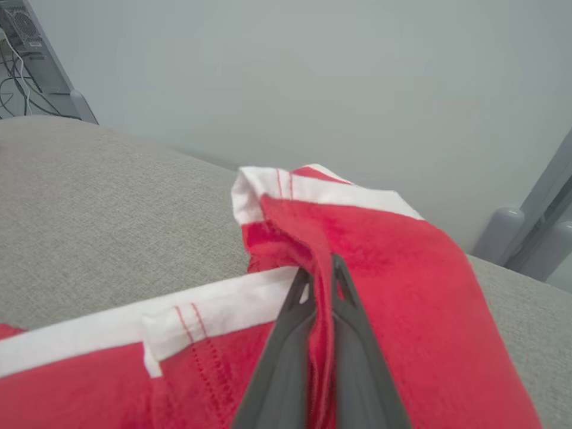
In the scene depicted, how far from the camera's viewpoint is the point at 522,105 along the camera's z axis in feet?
0.942

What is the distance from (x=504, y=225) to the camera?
382 millimetres

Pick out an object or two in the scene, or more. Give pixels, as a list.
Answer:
- garment [413, 286]

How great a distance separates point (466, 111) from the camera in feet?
1.055

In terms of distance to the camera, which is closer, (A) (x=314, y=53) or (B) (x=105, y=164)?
(B) (x=105, y=164)

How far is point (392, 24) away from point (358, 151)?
17.0 cm

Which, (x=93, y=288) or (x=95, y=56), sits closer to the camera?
(x=93, y=288)

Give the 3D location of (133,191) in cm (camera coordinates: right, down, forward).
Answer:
(-12.6, -1.9, 25.7)

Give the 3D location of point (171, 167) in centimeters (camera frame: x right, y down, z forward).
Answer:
(-10.8, -4.5, 29.3)

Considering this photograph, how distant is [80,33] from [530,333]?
0.846 m

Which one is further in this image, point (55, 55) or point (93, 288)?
point (55, 55)

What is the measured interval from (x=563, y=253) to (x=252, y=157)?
52.0cm

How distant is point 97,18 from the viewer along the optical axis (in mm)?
560

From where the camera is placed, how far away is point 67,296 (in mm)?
177

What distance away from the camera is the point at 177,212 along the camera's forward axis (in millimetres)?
236

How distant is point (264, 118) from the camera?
498 millimetres

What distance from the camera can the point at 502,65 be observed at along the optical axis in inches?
10.87

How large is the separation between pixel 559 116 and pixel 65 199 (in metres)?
0.473
